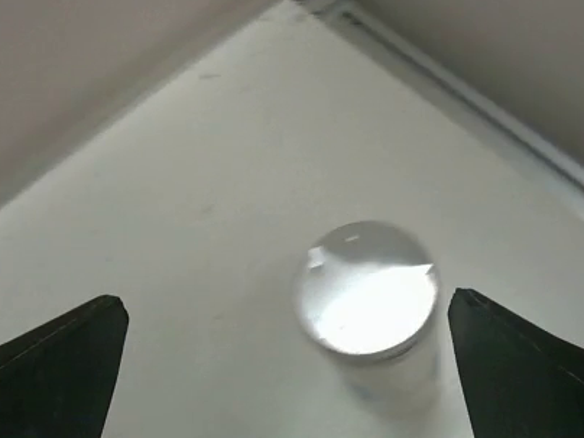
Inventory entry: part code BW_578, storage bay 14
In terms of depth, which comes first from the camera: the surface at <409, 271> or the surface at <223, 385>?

The surface at <409, 271>

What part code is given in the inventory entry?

The part code is BW_578.

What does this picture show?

A cylindrical object with a shiny, round top stands on a pale surface near a corner, with two dark gripper fingers at the lower edges of the view.

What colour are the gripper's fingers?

The gripper's fingers are black.

